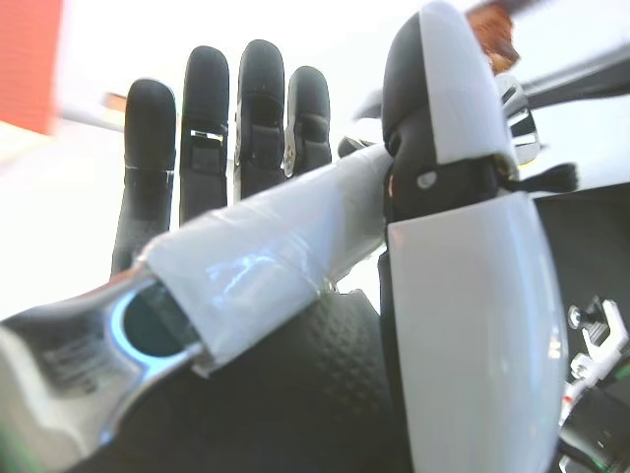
1. Who is nearer to the camera, pixel (94, 79) or pixel (391, 30)?
pixel (391, 30)
2. How far from pixel (500, 26) is pixel (622, 23)? Give it in meters. Leave out the unit.
0.084
3. Between pixel (598, 87) and pixel (558, 27), how far is it? Give it in meters. Leave out the unit.
0.060
